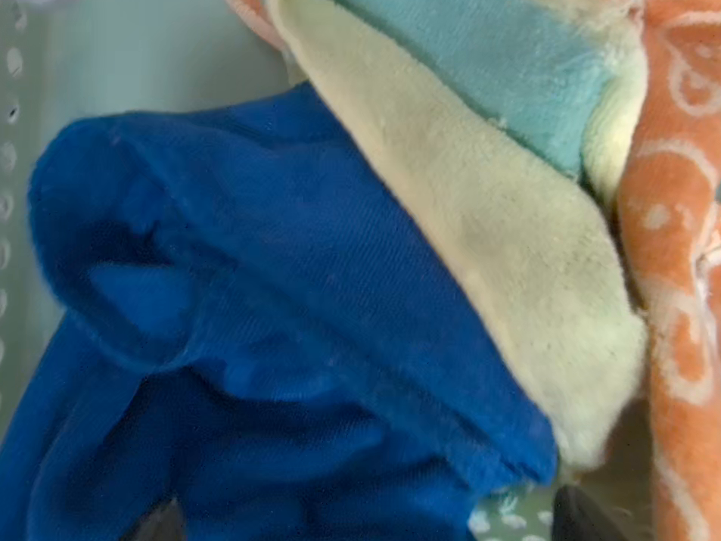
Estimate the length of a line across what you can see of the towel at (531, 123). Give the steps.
Real span ≈ 7.0 cm
Edges: (406, 208), (641, 50)
Apparent span = √((641 - 406)² + (208 - 50)²) = 283 px
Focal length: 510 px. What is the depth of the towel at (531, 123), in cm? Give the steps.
Distance = focal length · real span / apparent span = 510 · 7.0 / 283 = 12.6 cm
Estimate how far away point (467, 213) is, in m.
0.128
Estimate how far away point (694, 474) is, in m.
0.125
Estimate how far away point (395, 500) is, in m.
0.143
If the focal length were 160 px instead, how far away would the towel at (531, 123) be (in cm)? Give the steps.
Distance = focal length · real span / apparent span = 160 · 7.0 / 283 = 4.0 cm
